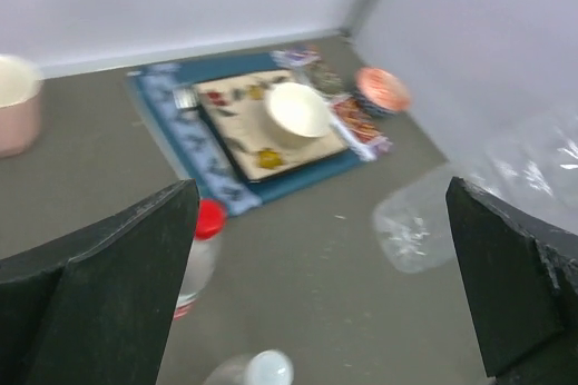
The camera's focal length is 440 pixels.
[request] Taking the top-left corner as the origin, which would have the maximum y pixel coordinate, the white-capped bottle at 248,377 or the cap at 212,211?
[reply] the white-capped bottle
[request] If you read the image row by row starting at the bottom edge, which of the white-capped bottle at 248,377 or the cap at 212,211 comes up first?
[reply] the white-capped bottle
